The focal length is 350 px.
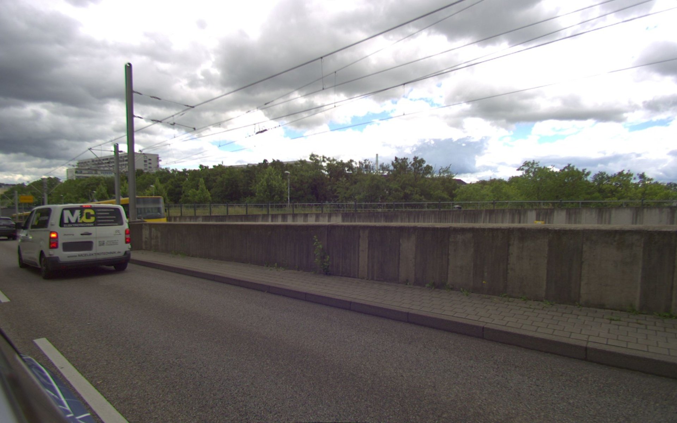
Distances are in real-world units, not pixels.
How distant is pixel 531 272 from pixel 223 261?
7.76 metres

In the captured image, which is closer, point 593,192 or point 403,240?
point 403,240

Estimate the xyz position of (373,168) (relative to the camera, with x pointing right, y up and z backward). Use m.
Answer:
(6.96, 7.06, -61.06)

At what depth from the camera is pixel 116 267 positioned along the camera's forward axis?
8.31 meters

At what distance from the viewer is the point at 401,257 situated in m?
6.28

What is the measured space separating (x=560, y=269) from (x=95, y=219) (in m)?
9.23

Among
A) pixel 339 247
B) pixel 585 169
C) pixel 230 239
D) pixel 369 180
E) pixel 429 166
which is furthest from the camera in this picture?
pixel 429 166

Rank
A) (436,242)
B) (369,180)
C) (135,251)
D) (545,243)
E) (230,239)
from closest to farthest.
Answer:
1. (545,243)
2. (436,242)
3. (135,251)
4. (230,239)
5. (369,180)

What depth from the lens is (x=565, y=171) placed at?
33493 millimetres

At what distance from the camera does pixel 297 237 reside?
7.94 metres

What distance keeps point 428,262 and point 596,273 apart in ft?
7.49

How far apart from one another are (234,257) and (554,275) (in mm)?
7479

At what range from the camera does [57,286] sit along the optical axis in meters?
7.79

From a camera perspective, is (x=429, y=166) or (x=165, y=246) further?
(x=429, y=166)

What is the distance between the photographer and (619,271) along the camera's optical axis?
4.36 m

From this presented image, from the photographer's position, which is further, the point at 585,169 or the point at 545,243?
the point at 585,169

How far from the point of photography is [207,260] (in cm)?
1021

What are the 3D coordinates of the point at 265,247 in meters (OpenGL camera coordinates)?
(-1.67, -0.89, -8.66)

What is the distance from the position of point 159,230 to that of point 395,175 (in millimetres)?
55953

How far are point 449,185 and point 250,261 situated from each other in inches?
2394

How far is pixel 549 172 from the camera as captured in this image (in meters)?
33.1

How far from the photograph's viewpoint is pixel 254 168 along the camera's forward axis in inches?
3000

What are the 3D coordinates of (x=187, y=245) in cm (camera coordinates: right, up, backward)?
(-466, -109, -1126)
